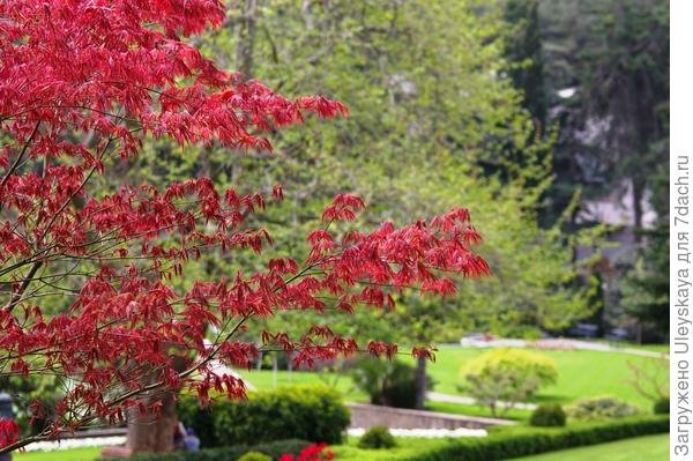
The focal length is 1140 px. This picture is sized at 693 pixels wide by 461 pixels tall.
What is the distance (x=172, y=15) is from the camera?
5.70 meters

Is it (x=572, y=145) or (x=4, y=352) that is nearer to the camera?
(x=4, y=352)

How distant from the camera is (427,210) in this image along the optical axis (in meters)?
14.5

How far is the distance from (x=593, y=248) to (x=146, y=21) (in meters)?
42.8

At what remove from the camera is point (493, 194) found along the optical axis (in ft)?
96.1

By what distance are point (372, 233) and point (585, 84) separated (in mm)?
40818

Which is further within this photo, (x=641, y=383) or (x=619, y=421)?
(x=641, y=383)

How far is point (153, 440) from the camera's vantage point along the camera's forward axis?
1436cm

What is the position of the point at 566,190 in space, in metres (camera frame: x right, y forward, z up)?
(8.38, 43.56, 1.54)

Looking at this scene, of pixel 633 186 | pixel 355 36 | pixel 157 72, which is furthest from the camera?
pixel 633 186

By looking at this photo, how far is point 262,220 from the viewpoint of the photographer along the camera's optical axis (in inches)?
590

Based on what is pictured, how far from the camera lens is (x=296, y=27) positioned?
15078mm

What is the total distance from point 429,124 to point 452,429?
7.60m

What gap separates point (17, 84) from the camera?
5.17 meters

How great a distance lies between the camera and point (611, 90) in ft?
151

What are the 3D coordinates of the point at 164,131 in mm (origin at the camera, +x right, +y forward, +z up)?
(-867, 5453, 473)

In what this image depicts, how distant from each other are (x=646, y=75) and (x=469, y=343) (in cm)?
1726

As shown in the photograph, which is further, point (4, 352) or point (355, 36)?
point (355, 36)

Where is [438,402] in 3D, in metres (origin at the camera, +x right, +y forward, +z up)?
(2.09, 26.09, -3.92)

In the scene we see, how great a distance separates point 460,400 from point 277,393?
11.2 metres

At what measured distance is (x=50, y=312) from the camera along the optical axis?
1369 cm

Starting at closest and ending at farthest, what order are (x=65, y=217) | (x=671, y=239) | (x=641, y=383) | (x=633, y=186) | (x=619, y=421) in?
(x=65, y=217) < (x=671, y=239) < (x=619, y=421) < (x=641, y=383) < (x=633, y=186)

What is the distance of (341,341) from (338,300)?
228 millimetres
